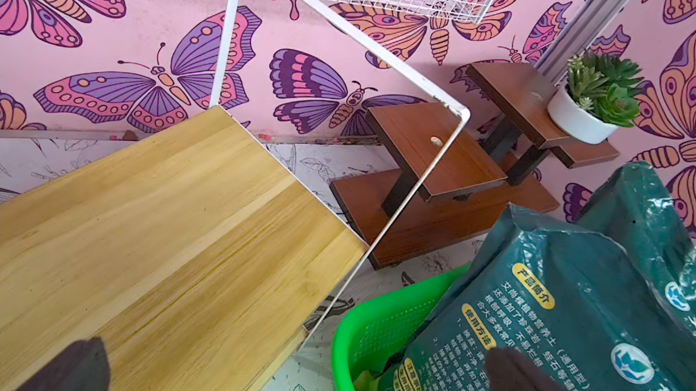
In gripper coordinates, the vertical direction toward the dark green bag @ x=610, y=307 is down.
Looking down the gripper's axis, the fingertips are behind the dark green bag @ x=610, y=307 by 10.3 centimetres.
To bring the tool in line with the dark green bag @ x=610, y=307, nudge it right.
